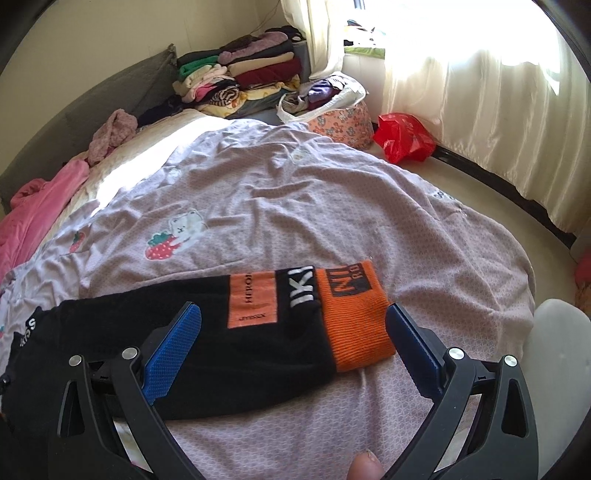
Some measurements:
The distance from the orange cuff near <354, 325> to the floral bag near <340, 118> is 49.3 inches.
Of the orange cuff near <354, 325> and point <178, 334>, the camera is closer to point <178, 334>.
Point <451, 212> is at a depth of 8.0 inches.
